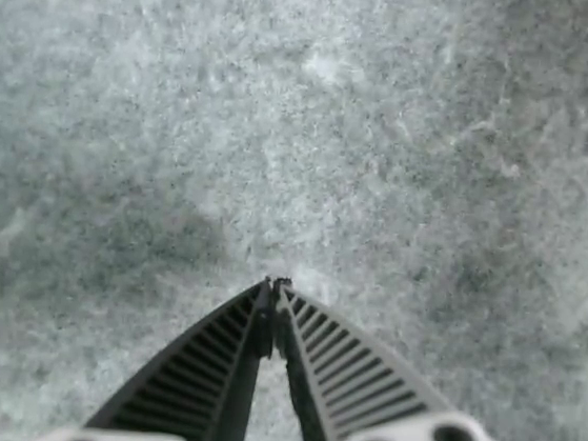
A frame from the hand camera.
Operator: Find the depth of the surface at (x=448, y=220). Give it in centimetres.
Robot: Maybe 16.4 centimetres.
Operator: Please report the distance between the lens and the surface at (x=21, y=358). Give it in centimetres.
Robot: Looks like 13.9 centimetres.
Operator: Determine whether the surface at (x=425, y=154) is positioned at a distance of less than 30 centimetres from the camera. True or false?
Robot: true
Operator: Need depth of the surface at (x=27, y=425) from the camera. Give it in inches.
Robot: Depth: 5.4 inches.
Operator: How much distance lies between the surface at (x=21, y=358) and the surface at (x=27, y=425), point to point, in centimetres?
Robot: Just about 1.9 centimetres.
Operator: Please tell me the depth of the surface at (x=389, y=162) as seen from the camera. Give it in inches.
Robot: Looks like 6.4 inches.
